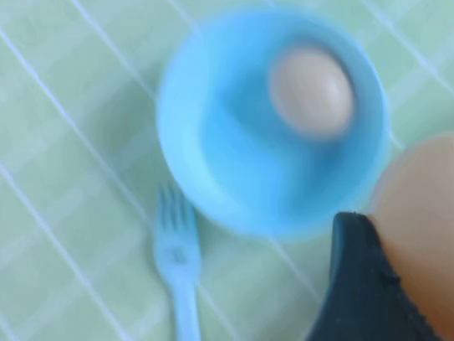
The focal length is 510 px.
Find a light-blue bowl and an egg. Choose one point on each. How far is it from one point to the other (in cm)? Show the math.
Light-blue bowl: pixel (261, 179), depth ≈ 30.6 cm
Egg: pixel (311, 90), depth ≈ 27.6 cm
Difference in the image plane ≈ 5.8 cm
Depth difference = 30.6 - 27.6 = 3.0 cm
Straight-line distance = √(difference in the image plane² + depth difference²) = √(5.8² + 3.0²) = 6.5 cm
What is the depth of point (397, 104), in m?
0.320
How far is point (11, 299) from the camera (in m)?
0.293
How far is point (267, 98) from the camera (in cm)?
31.9
